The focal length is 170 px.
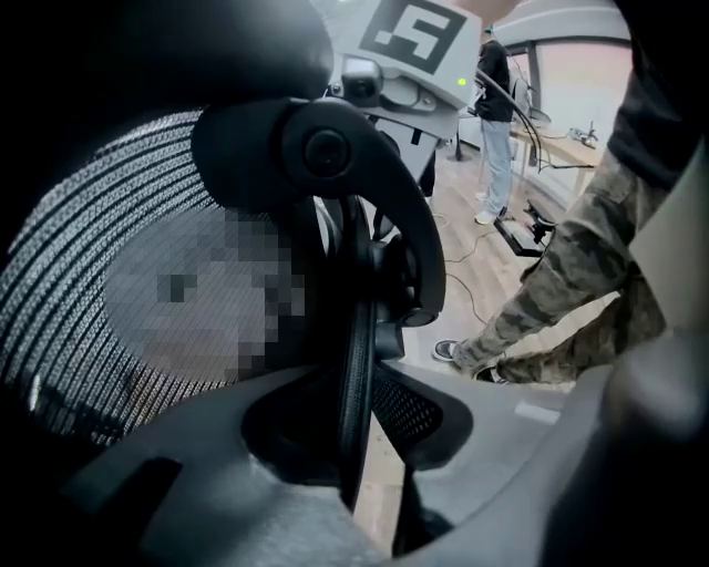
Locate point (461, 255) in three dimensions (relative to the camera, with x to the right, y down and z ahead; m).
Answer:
(0.764, -0.183, 1.078)

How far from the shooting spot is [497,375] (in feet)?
1.962

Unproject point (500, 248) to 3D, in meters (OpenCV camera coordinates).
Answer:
(1.065, -0.236, 0.991)

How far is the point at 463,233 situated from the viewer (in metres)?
1.186

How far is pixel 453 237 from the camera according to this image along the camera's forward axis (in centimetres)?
119.3

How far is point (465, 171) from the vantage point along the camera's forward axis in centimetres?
174.8

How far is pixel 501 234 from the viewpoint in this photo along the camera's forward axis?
105.4 centimetres

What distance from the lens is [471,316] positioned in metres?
0.832

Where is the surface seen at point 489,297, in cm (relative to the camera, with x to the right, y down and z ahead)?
(80.8, 10.1, 84.9)

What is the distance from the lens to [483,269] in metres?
0.960

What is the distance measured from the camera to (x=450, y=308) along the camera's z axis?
0.903 m

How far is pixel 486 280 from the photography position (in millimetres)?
909
